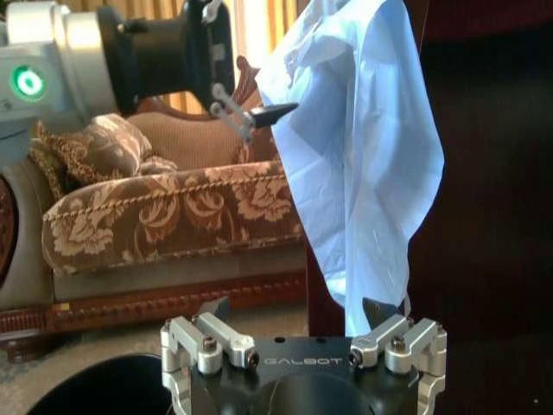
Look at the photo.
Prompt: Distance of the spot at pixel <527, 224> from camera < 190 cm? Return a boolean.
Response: true

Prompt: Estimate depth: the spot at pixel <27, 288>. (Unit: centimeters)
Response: 97.4 cm

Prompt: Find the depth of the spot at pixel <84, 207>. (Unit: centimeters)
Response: 92.3 cm

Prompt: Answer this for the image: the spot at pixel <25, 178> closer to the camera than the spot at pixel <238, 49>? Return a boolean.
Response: true

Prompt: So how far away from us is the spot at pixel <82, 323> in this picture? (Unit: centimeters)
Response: 101.1 cm

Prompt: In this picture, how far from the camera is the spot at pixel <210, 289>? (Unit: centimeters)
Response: 105.6 cm

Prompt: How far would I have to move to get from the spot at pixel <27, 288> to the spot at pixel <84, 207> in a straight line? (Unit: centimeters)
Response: 32.1 cm

